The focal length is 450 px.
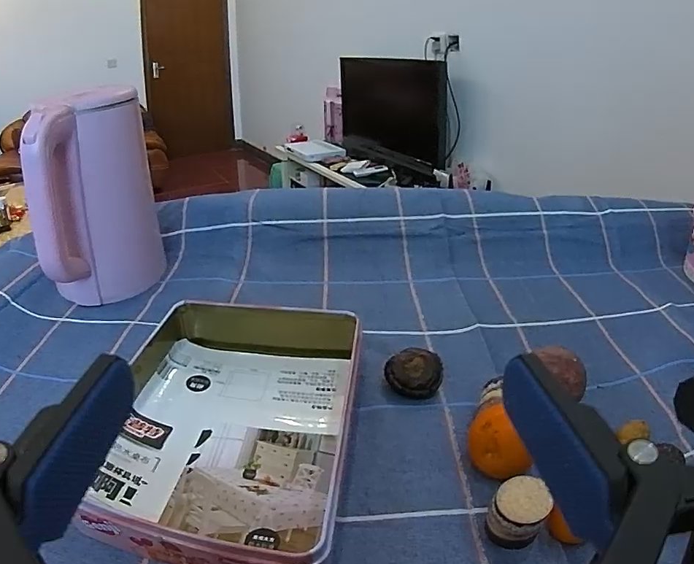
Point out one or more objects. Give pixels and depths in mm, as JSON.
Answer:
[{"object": "tin box", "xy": [248, 433], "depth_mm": 287}]

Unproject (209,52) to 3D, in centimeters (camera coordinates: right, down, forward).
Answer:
(-134.3, -223.8, 380.9)

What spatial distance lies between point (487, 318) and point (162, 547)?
0.331m

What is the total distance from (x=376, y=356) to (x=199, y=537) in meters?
0.219

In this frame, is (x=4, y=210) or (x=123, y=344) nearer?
(x=123, y=344)

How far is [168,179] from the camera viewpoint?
3435 millimetres

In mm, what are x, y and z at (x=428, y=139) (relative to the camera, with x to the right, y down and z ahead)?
(340, -574, 1739)

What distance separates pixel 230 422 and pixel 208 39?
4421mm

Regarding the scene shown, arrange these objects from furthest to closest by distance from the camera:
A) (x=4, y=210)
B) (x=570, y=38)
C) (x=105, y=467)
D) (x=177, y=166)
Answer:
(x=177, y=166) > (x=4, y=210) > (x=570, y=38) > (x=105, y=467)

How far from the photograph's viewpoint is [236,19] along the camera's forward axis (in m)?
3.722

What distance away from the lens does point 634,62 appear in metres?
1.009

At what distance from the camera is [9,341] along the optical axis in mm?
339

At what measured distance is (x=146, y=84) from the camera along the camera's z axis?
361.8 cm

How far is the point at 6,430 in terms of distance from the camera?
0.823 ft

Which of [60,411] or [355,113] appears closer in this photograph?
[60,411]

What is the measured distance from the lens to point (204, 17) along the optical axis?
3.626 meters

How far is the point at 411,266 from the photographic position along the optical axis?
0.489m

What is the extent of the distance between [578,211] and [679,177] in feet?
2.784
